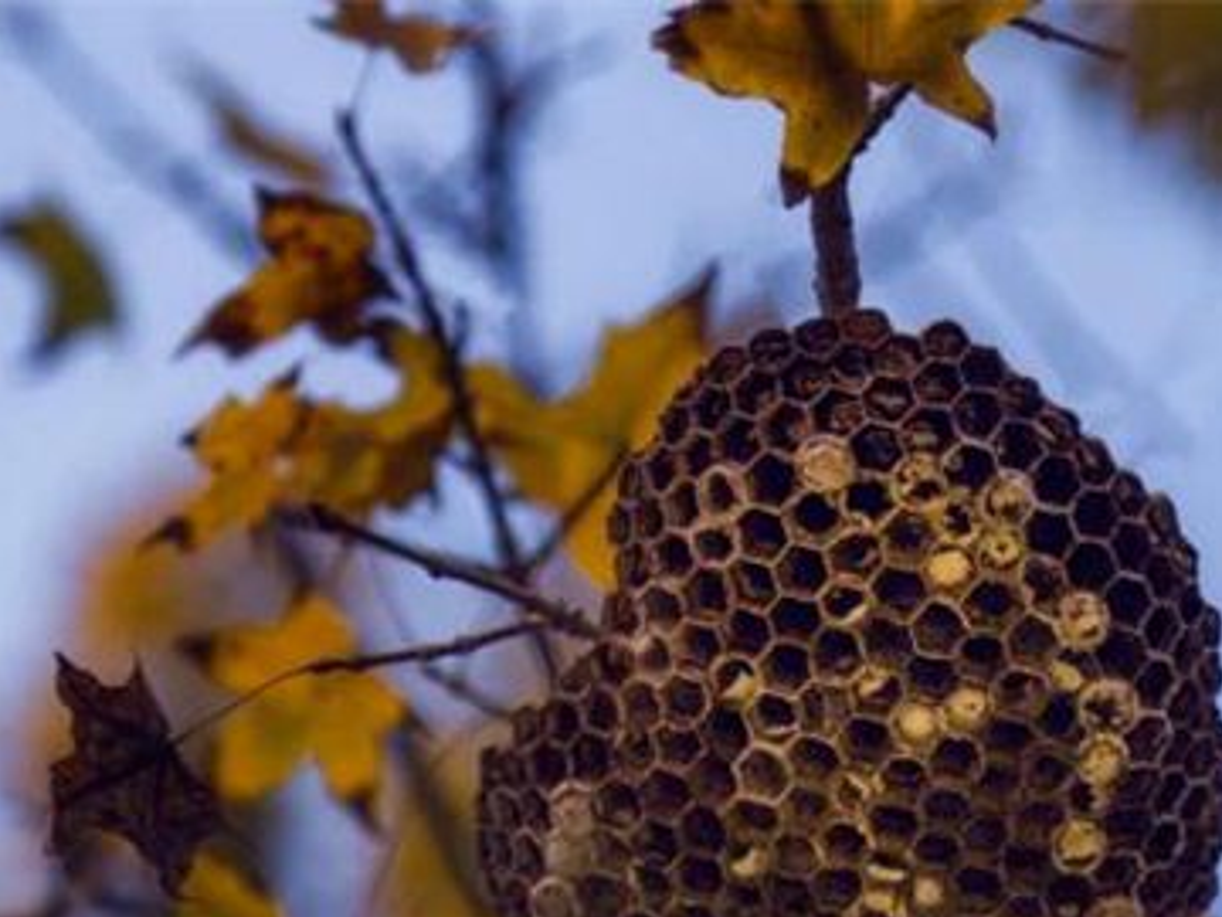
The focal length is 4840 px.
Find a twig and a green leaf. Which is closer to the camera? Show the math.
Twig: at (446, 361), depth: about 76.5 cm
Green leaf: at (59, 273), depth: about 92.9 cm
Compare the depths: 76.5 < 92.9
Answer: twig
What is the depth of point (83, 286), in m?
0.926
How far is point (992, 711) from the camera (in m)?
0.676
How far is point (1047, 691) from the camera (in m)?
0.677
